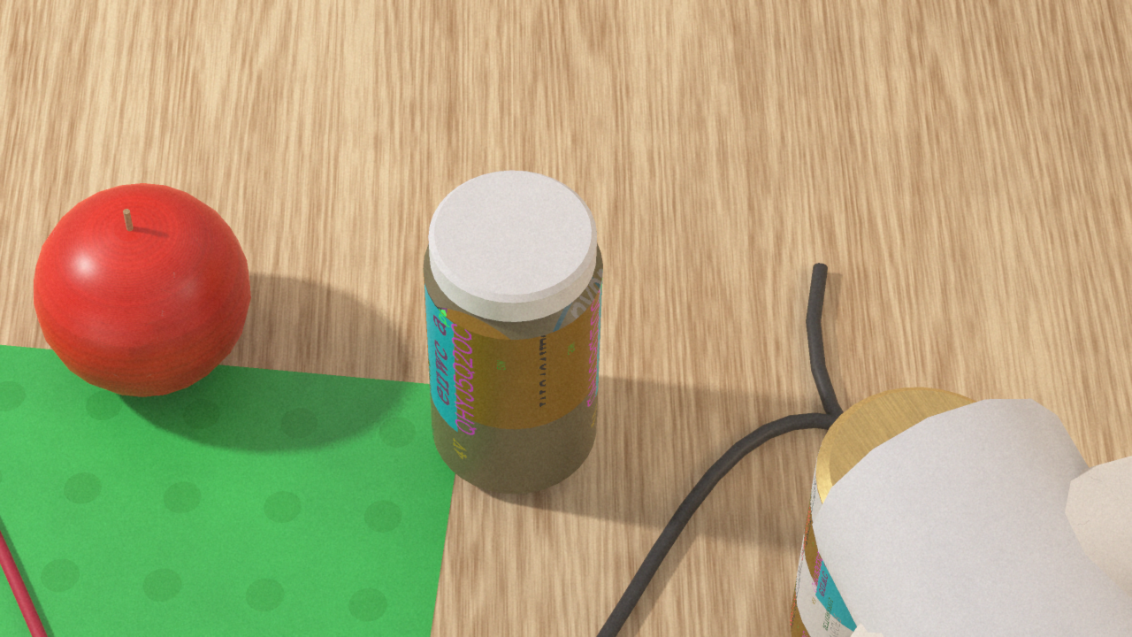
distance from camera to pixel x=967, y=45 (centimetres): 108.7
dist the jar @ x=513, y=330 to pixel x=337, y=254 (centimetres): 17.6
camera range to the jar @ x=513, y=330 (centimetres): 85.8
estimated depth of pixel x=570, y=275 (centimetres): 85.1
pixel x=910, y=406 observed depth (centimetres): 83.9
pixel x=112, y=264 distance to camera (centimetres): 91.6
